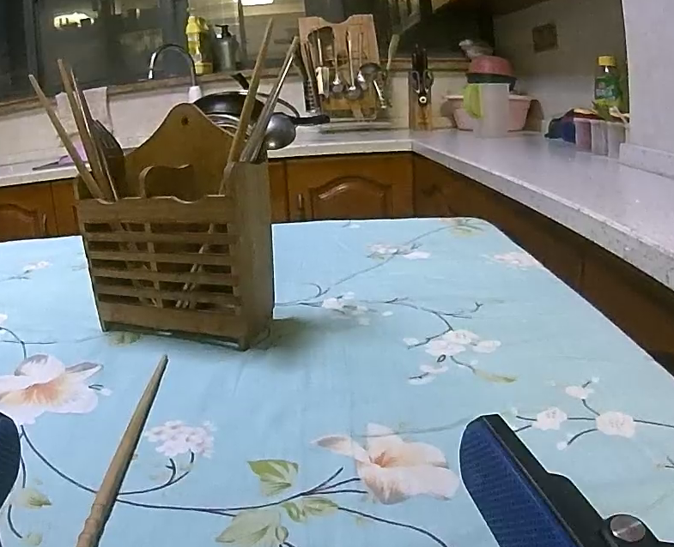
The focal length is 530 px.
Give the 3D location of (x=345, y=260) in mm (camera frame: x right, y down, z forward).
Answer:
(10, -15, 585)

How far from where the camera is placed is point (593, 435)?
10.47 inches

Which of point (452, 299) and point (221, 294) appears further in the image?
point (452, 299)

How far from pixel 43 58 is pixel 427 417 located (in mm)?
2307

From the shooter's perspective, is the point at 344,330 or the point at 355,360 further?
the point at 344,330

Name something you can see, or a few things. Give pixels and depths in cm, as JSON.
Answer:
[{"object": "holder", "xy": [179, 267], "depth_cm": 38.7}, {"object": "chopstick", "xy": [112, 481], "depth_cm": 24.0}]

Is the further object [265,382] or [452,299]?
[452,299]

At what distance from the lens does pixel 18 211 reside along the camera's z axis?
140.4cm

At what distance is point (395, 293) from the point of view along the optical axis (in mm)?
481

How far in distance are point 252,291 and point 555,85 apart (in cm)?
157.0

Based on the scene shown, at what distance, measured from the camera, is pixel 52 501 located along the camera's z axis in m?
0.219

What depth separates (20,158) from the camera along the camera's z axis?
6.104 ft

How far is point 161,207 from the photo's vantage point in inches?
14.67

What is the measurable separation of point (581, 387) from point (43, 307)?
1.582 ft

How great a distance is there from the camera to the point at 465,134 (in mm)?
1594

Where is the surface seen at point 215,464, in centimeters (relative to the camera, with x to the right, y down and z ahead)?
(-6.1, 10.0, 25.9)

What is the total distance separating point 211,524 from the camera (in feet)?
0.713

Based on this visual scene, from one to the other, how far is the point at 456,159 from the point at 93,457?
0.915m
